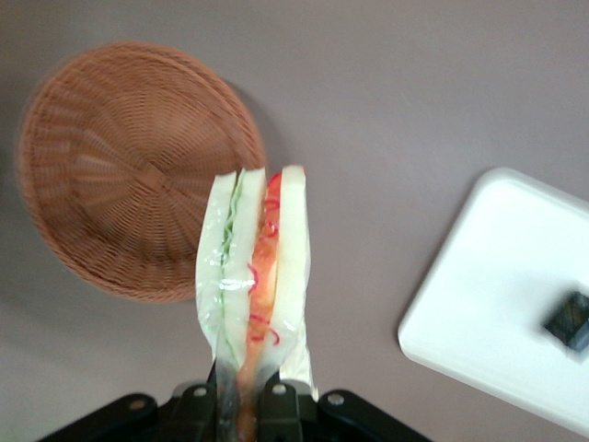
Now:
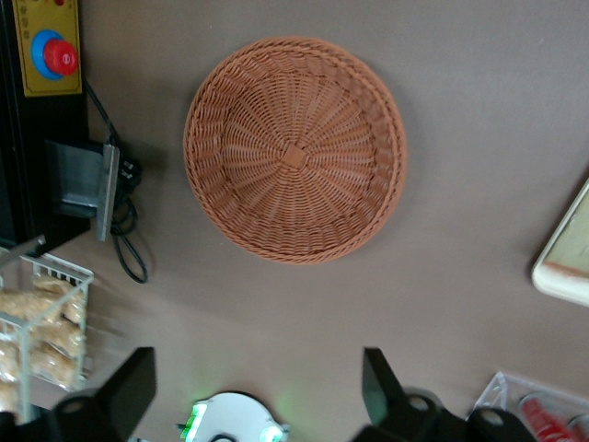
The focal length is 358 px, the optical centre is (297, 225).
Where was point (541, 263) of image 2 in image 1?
[405, 327]
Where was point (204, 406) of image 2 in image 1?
out of view
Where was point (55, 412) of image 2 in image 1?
on the gripper
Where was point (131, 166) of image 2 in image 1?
out of view
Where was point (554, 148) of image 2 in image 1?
[418, 208]
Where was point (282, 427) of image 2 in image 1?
out of view
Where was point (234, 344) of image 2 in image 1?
[61, 401]
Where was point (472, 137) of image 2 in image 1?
[342, 186]
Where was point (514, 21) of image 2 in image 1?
[382, 80]
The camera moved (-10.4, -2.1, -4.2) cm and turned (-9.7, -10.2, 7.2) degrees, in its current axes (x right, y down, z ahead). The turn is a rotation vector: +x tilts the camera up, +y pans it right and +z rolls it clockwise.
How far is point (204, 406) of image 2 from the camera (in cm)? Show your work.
In image 1: out of view, so can't triangulate
Estimated depth ≈ 73.0 cm
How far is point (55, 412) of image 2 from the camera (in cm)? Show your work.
In image 1: it moves with the camera, so can't triangulate
Estimated depth ≈ 10.5 cm
